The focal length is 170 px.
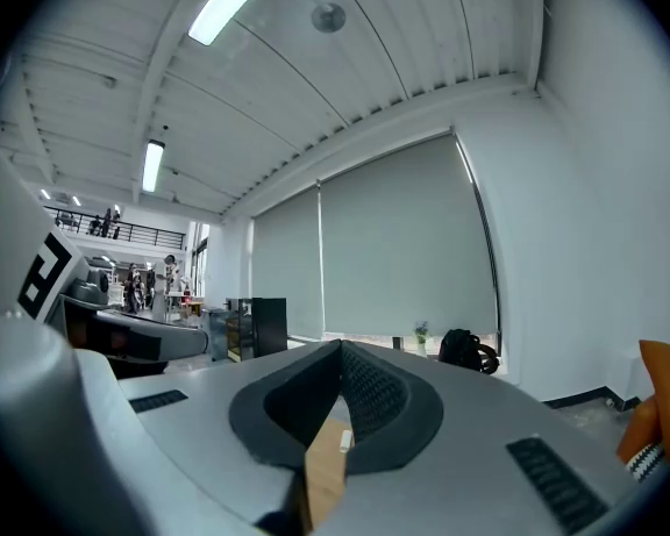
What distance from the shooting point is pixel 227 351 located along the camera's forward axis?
2572mm

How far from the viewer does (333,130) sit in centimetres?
172.6

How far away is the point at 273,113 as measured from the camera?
4.582 ft

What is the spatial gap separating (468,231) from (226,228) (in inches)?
173.12

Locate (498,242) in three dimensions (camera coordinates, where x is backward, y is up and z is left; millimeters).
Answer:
(-969, 168, -1174)

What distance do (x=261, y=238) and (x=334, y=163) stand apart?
187.5 centimetres

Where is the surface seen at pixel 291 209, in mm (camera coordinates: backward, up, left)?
(-2578, 887, 676)

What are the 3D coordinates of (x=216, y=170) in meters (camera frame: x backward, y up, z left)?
(-2.161, 1.443, 1.804)

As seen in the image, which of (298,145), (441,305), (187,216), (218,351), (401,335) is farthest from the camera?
(187,216)

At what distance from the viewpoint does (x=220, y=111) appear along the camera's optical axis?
121.9cm

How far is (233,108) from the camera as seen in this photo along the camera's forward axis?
1236 mm

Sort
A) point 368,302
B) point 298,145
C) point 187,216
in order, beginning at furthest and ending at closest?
point 187,216
point 298,145
point 368,302

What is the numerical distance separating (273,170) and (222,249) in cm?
232.4

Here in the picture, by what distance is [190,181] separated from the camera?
2.26m

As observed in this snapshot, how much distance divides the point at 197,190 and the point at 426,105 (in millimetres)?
3634

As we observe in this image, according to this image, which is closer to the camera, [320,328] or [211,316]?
[320,328]

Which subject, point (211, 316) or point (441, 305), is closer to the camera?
point (441, 305)

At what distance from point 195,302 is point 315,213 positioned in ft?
13.78

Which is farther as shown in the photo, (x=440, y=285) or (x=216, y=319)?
(x=216, y=319)

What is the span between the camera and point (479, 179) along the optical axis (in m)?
1.05

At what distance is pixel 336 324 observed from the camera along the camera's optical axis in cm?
194.1

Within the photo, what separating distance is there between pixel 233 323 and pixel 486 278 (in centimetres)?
346.8

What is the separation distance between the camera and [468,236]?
48.07 inches
